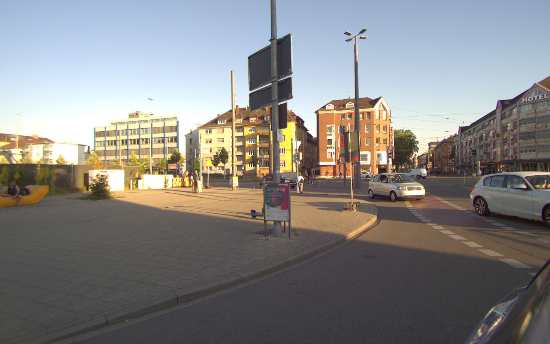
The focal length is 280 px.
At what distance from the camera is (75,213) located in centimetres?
1160

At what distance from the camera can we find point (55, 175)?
2242 cm

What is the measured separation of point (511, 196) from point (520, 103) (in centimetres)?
7518

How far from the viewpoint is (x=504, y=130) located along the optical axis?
241 ft

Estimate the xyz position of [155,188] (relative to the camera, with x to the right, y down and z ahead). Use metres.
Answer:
(-10.63, 1.77, 26.12)

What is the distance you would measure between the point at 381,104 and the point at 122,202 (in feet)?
227

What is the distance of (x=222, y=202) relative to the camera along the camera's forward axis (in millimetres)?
15296

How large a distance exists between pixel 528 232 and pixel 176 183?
113 ft

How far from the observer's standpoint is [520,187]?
827cm

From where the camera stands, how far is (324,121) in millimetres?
73498

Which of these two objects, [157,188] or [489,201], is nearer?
[489,201]

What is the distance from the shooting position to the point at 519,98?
69.3m

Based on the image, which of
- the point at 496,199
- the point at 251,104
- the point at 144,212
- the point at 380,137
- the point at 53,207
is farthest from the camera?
the point at 380,137

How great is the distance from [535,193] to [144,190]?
23.8 meters

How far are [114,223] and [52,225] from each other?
6.83ft

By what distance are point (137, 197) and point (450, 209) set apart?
676 inches

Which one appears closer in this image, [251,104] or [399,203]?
[251,104]

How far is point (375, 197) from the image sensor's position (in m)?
17.2

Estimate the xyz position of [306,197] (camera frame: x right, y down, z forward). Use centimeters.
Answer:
(217, 170, 1779)

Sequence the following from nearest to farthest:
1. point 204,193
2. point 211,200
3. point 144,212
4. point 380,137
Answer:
point 144,212 → point 211,200 → point 204,193 → point 380,137

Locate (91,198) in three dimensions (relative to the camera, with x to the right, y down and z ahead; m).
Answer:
(-11.16, 1.78, 17.64)

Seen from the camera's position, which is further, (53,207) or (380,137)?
(380,137)

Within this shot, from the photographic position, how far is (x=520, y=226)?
24.7ft
